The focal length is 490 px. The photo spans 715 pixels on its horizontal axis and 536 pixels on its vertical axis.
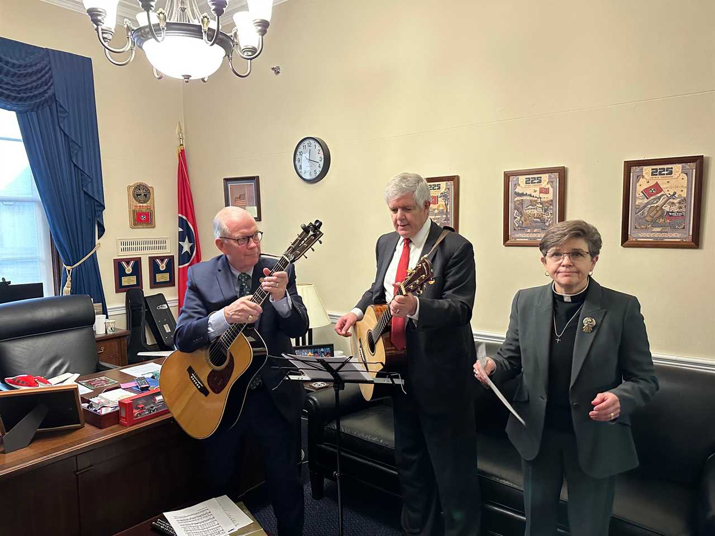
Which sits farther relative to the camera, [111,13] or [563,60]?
[563,60]

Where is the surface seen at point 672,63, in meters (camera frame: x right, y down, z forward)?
(1.51, -0.98, 2.33)

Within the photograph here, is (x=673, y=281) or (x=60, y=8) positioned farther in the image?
(x=60, y=8)

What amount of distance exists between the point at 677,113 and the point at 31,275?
4.57 m

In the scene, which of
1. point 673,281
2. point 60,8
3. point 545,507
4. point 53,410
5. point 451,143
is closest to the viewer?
point 545,507

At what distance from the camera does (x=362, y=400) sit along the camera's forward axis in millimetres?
2930

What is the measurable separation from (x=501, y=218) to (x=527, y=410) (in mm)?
1470

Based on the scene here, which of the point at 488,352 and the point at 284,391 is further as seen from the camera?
the point at 488,352

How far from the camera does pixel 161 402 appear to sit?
2.25 m

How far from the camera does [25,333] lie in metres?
3.04

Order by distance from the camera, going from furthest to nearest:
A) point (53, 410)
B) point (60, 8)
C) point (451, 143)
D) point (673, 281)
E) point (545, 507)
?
1. point (60, 8)
2. point (451, 143)
3. point (673, 281)
4. point (53, 410)
5. point (545, 507)

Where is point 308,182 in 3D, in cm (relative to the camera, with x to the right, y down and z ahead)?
(-38, -67, 383)

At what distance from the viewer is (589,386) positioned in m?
1.59

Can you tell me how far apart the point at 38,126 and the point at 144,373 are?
2343 millimetres

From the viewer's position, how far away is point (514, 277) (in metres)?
2.89

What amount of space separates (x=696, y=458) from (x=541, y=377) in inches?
40.9

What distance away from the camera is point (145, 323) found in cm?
440

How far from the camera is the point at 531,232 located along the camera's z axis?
9.14 feet

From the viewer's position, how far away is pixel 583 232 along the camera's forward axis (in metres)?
1.59

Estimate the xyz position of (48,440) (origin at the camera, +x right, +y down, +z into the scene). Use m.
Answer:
(-1.24, 0.69, 1.96)

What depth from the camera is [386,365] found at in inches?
78.2

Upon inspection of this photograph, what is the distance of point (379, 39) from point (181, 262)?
107 inches

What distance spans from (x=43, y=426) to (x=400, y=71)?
2807 mm
